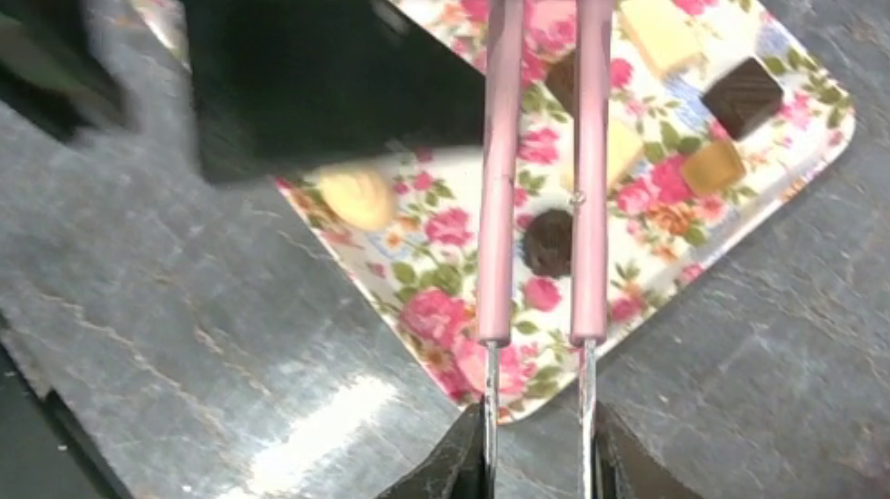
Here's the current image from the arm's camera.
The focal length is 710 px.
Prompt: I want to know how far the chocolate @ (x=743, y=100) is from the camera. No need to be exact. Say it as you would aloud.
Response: Three hundred four millimetres

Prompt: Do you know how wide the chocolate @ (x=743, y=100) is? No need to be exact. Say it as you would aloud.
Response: Twenty-eight millimetres

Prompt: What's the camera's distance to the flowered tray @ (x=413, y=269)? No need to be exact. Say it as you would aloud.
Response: Three hundred eight millimetres

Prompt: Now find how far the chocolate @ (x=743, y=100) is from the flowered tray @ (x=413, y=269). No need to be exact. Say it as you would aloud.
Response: One hundred sixty millimetres

